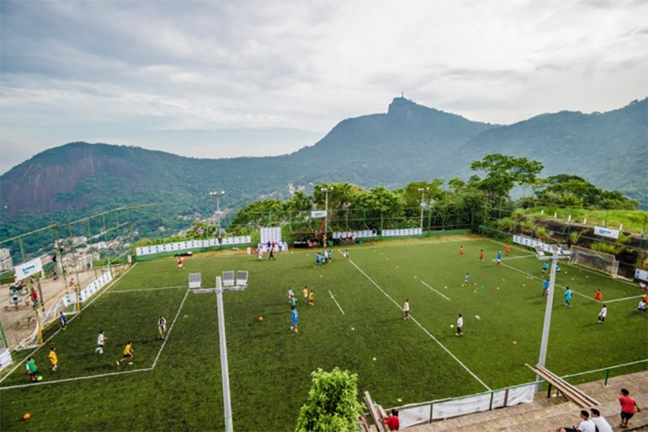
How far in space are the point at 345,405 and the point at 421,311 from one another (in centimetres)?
1428

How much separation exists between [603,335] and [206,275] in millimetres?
27571

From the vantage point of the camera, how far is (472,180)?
58094mm

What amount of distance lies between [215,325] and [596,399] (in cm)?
1760

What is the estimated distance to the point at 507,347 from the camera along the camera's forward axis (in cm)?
1608

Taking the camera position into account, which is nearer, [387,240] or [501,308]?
[501,308]

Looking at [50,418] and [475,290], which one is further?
[475,290]

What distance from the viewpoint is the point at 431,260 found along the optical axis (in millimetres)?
32375

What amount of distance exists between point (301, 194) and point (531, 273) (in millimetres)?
29111

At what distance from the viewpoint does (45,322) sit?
19062mm

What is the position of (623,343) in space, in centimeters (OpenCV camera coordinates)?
(1538, 653, 1650)

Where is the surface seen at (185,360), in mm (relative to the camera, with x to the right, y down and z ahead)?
(-6573, 6832, 15242)

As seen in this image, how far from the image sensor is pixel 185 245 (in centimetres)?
3591

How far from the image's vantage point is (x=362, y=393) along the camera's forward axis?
12.7 metres

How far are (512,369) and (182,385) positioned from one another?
564 inches

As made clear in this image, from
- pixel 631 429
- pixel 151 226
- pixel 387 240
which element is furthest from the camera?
pixel 151 226

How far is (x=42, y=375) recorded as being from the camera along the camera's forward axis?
14273mm

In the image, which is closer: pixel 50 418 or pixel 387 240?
pixel 50 418

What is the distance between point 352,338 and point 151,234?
30.5m

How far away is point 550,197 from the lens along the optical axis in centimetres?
5522

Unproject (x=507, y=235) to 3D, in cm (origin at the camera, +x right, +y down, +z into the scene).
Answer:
(2309, 244, 4050)

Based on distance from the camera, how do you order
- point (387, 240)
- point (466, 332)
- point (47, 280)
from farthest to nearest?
point (387, 240) → point (47, 280) → point (466, 332)

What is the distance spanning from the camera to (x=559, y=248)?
36.1ft
